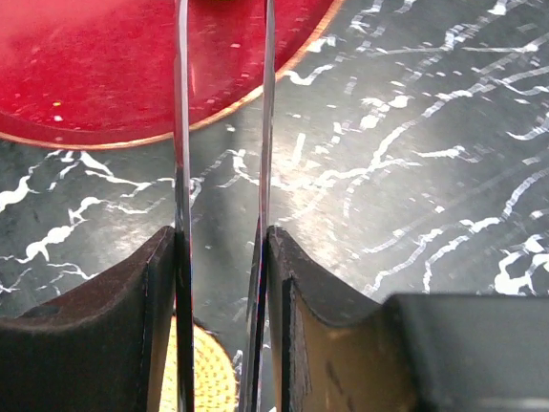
Q1. In a per-half count of items, which half's total, left or right, does the red tray located at 21,39 not add to?
A1. right

Q2. Suppose two grippers wait at opposite side edges of the image. Which one, right or left, has the longer reach to the red tray located at 21,39?
A2. right

